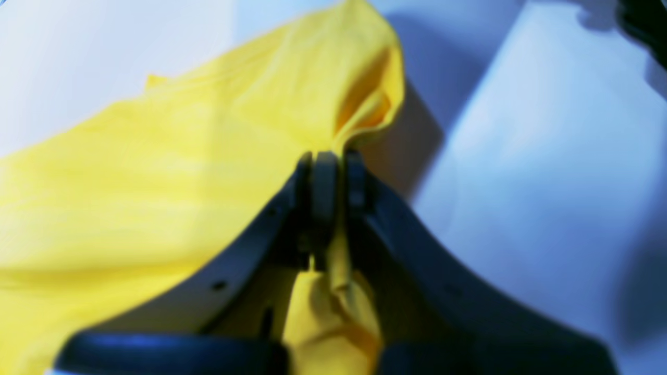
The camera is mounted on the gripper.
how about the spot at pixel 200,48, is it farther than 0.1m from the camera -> Yes.
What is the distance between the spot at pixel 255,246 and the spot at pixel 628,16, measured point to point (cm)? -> My estimate is 20.0cm.
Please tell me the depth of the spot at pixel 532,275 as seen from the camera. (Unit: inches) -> About 5.4in.
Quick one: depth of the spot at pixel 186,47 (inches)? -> It's roughly 8.2in from the lens.
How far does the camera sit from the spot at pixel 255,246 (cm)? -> Its depth is about 7.0cm.
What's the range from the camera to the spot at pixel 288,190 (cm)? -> It's roughly 9.1cm from the lens.
